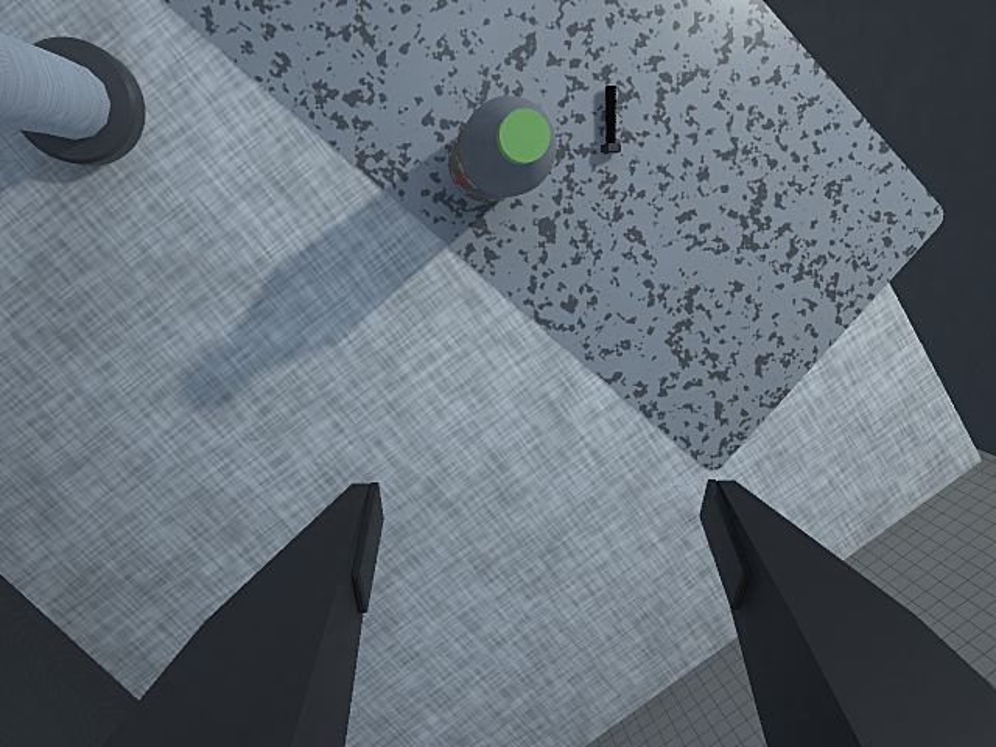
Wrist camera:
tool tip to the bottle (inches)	11.5
